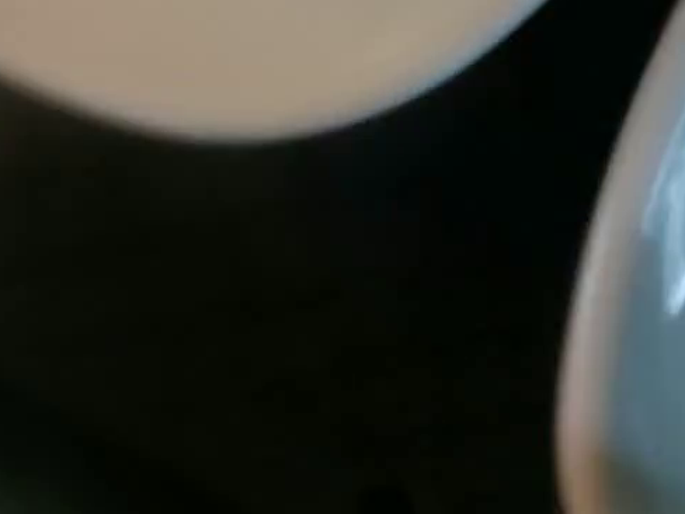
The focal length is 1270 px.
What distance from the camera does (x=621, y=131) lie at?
0.151 m

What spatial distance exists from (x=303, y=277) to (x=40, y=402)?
3.6 cm

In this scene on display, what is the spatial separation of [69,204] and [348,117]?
0.112 feet

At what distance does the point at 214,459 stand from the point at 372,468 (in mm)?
20

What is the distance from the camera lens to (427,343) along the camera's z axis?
0.157 m

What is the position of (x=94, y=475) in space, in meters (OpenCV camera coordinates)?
(-0.031, 0.028, 0.159)

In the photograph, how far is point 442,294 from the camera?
155mm

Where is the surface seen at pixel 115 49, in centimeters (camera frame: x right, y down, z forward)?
(-2.5, -2.3, 14.2)

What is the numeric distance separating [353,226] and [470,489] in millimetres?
39

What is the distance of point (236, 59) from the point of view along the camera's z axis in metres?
0.144

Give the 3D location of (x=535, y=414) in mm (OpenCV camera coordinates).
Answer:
(24, 20, 162)

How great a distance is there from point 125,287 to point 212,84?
0.027m

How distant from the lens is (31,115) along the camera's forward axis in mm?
143

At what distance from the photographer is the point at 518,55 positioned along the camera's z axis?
14.6 cm

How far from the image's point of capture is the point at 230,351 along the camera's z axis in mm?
155

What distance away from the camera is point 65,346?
153mm

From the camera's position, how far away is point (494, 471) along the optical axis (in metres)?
0.164
